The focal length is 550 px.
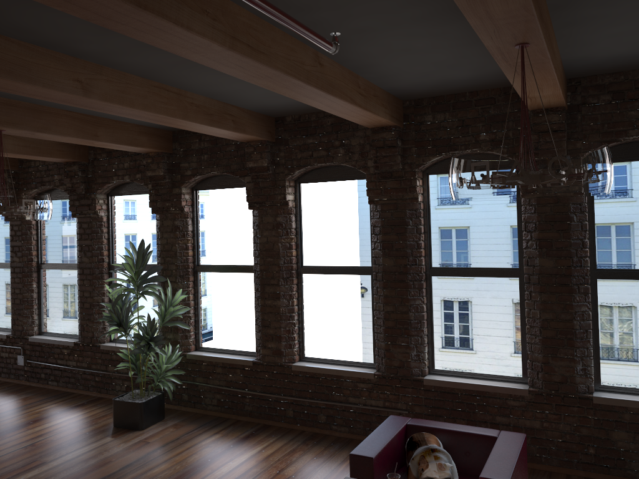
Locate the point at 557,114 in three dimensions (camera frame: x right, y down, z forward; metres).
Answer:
(1.98, -0.83, 4.60)

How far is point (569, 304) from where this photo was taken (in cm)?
476

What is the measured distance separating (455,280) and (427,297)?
33 cm

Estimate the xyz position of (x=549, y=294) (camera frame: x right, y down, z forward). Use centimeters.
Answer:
(201, 70, 484)

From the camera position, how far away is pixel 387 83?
4.72 metres

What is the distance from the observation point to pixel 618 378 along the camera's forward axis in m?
4.73

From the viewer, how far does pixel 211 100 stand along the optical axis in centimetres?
510

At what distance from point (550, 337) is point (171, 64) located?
3.86 meters

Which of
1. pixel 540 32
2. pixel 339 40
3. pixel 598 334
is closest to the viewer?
pixel 540 32

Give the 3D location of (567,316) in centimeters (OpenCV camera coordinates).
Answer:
(214, 88, 476)

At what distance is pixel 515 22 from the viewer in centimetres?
260

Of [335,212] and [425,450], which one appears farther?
[335,212]

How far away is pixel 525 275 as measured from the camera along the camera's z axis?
499 centimetres

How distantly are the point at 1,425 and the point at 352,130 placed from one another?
5.20m

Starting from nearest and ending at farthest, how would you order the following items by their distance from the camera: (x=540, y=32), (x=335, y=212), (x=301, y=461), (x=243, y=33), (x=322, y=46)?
(x=322, y=46), (x=540, y=32), (x=243, y=33), (x=301, y=461), (x=335, y=212)

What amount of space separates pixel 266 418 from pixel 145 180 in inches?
127

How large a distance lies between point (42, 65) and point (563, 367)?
4674mm

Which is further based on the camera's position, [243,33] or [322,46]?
[243,33]

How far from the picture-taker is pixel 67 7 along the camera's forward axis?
2278 mm

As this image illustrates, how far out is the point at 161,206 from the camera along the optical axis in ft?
22.4

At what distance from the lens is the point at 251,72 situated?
332 centimetres

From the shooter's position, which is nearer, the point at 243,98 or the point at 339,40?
the point at 339,40

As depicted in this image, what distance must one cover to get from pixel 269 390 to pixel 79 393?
3047 mm
